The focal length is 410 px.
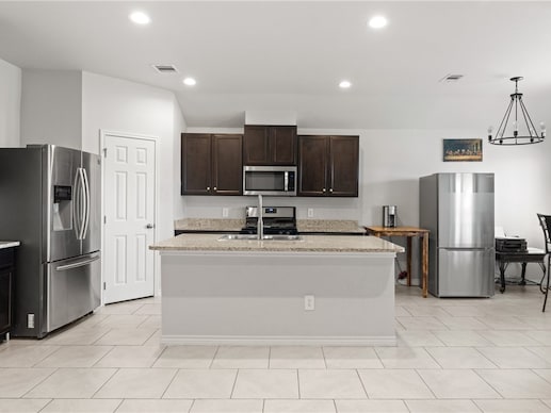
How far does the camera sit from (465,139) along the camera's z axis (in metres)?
6.23

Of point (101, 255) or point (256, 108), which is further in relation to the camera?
point (256, 108)

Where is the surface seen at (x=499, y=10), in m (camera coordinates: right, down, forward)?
(1.66, -1.46, 3.02)

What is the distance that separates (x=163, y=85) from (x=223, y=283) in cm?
293

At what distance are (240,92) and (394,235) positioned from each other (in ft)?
9.22

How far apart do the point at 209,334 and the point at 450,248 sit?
3.43 meters

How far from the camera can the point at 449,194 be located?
536cm

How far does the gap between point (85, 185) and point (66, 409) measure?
2363 mm

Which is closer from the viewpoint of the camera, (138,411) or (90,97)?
(138,411)

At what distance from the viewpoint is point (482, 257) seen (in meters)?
5.35

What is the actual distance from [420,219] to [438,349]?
3.00 m

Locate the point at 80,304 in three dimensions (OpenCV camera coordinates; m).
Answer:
(-1.95, 0.98, 4.21)

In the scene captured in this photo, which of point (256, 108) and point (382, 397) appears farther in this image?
point (256, 108)

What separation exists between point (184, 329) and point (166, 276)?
48 cm

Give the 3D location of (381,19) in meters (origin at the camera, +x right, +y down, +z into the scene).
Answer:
(0.83, -1.47, 3.23)

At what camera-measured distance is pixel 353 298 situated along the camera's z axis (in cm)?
349

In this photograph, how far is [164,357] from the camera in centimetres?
326

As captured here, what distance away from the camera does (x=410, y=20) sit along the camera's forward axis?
3.23 meters

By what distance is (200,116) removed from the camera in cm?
603

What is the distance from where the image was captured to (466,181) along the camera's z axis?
210 inches

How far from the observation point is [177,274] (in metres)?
3.53

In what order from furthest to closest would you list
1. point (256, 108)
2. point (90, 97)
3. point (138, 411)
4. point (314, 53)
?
point (256, 108) → point (90, 97) → point (314, 53) → point (138, 411)

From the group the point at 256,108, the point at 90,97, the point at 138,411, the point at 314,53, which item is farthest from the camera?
the point at 256,108
